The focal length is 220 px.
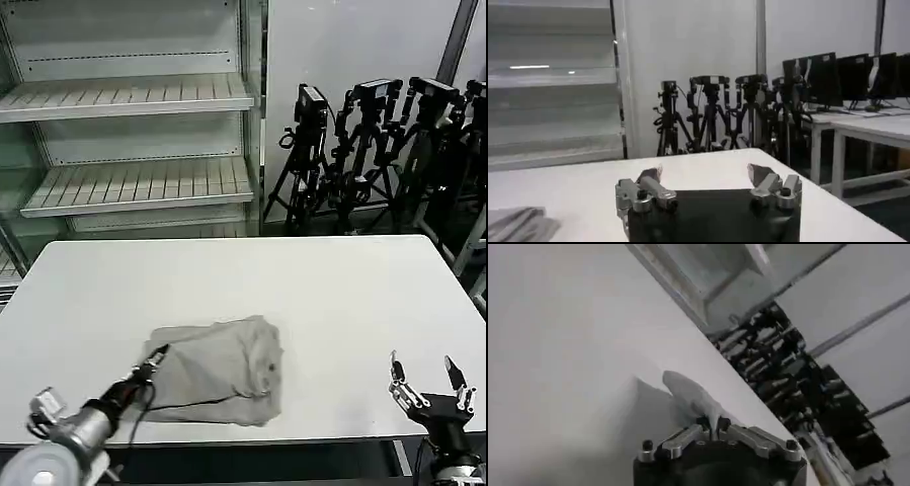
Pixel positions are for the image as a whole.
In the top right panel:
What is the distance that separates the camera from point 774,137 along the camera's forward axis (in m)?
1.30

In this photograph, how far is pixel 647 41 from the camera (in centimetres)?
159.9

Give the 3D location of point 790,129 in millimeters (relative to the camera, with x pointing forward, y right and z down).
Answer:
(1424, 583, 26)

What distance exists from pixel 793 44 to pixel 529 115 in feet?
6.73

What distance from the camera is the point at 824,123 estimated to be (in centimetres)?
129.7

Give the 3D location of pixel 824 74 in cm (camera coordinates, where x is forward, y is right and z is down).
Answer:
(144.7, 82.0, -33.8)

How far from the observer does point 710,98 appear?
1.32 m

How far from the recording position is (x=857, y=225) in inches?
13.23

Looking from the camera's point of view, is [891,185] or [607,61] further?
[891,185]

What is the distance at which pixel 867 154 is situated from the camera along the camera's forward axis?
6.234 feet

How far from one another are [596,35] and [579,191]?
118.5 centimetres

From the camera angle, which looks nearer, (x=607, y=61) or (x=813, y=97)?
(x=607, y=61)

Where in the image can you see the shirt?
(517, 223)

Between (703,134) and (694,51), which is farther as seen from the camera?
(694,51)

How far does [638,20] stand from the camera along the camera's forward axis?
1565mm

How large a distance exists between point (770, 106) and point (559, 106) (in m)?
1.32

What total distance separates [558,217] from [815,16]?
229.6cm

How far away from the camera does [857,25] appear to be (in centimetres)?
203.5
